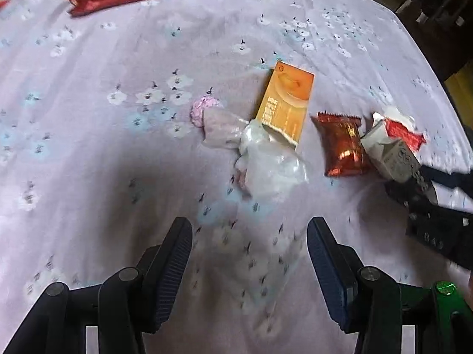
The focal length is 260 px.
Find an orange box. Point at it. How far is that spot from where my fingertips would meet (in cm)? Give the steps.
Where the fingertips would meet: pixel (250, 223), depth ≈ 13.1 cm
Orange box: pixel (286, 97), depth ≈ 26.2 cm
Forward = object depth − fingertip depth = 26.2 − 13.1 = 13.1 cm
Right of the fingertips ≈ 3.7 cm
Down from the fingertips ≈ -9.4 cm
Total distance = √(forward² + right² + down²) = √(13.1² + 3.7² + (-9.4)²) = 16.5 cm
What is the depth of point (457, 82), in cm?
162.6
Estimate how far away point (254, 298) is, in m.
0.184
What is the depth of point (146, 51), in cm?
27.1
